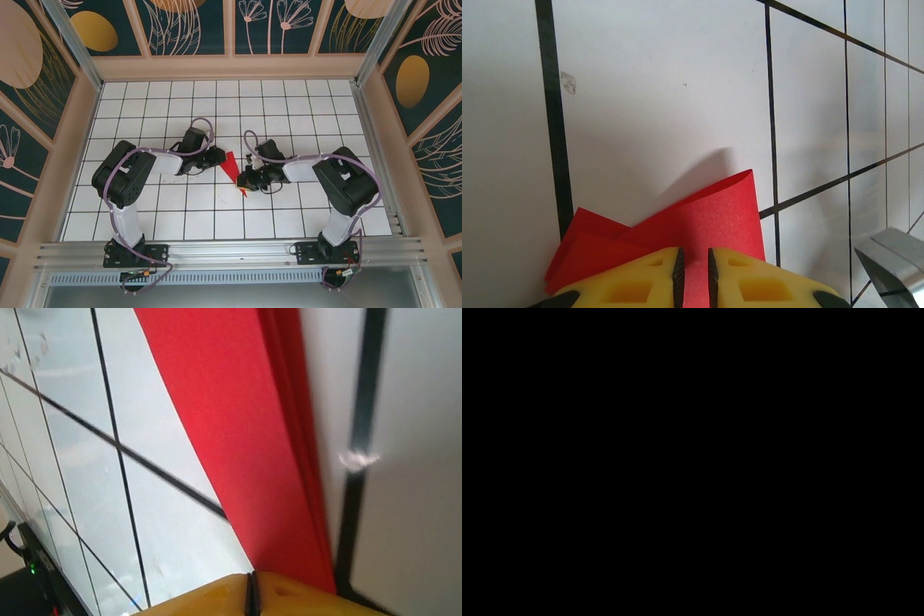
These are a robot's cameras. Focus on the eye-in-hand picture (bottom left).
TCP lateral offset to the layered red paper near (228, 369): 0.2 in to the left.
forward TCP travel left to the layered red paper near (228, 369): 0.2 in.
